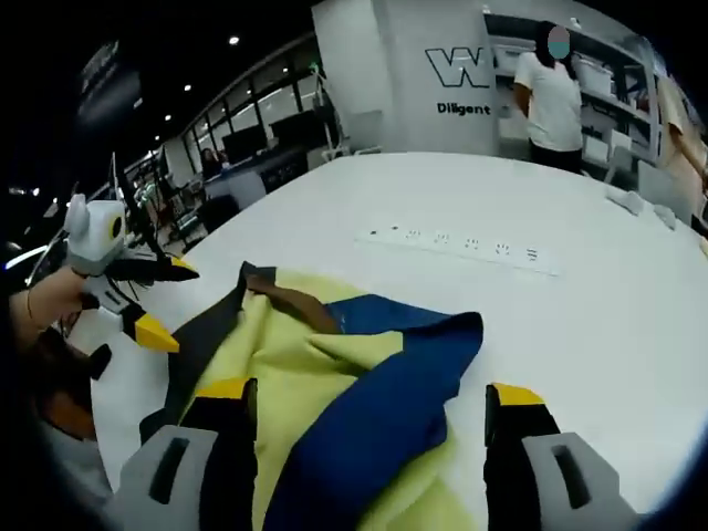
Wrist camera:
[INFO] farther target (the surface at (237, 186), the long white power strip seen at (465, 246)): the surface at (237, 186)
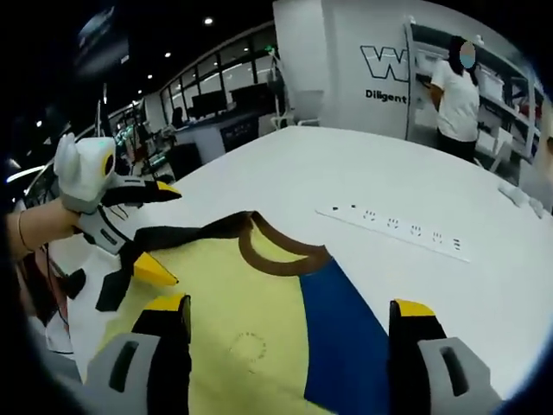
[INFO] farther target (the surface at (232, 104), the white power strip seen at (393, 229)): the surface at (232, 104)
